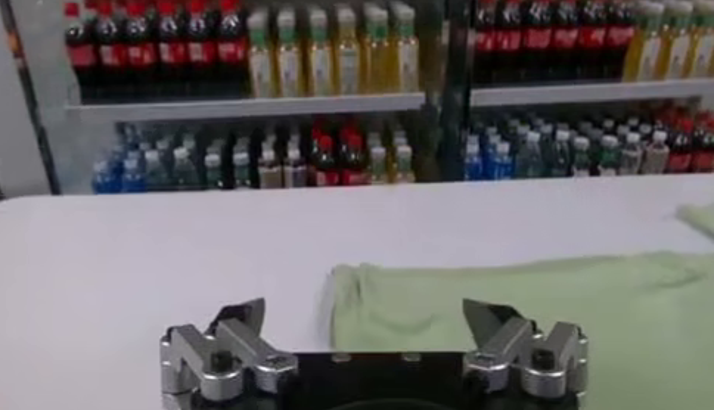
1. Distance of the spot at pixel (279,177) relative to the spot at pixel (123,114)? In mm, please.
Straight line: 415 millimetres.
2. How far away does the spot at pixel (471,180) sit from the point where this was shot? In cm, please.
I'd say 132.3 centimetres.
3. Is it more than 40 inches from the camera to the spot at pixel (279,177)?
Yes
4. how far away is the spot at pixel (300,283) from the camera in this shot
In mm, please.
The camera is 393 millimetres from the spot at pixel (300,283).
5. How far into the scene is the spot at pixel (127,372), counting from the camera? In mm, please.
Roughly 310 millimetres.
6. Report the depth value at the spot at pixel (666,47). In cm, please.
I'd estimate 125.2 centimetres.
